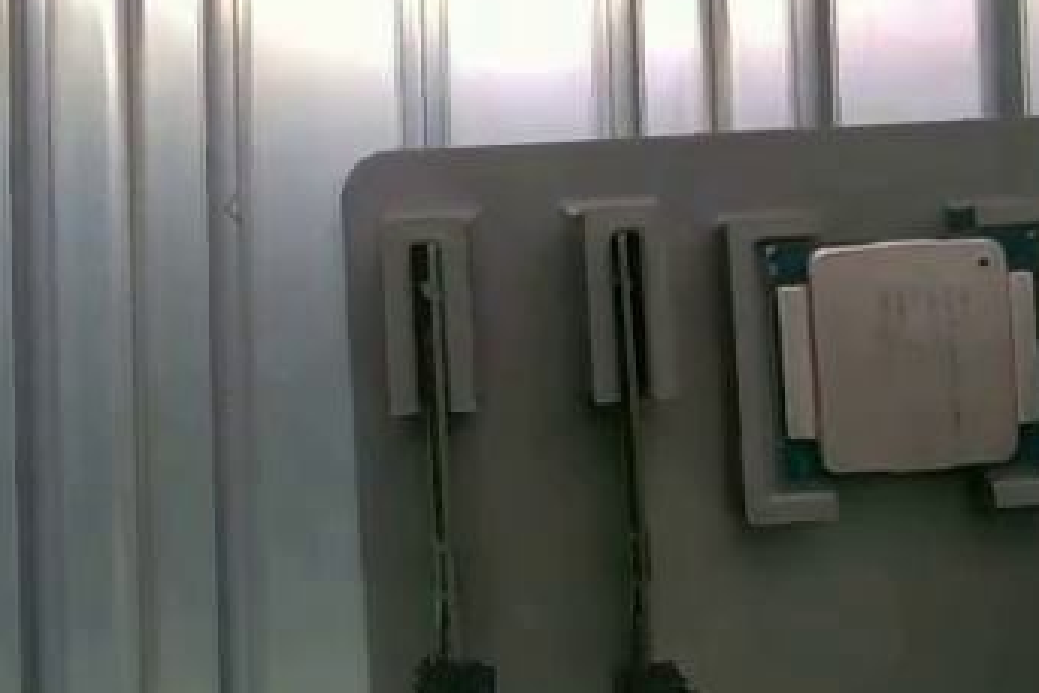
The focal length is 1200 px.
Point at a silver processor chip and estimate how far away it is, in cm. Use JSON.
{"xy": [907, 316], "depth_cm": 22.2}
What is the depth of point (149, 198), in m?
0.244
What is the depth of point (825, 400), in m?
0.221
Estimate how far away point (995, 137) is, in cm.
23.9
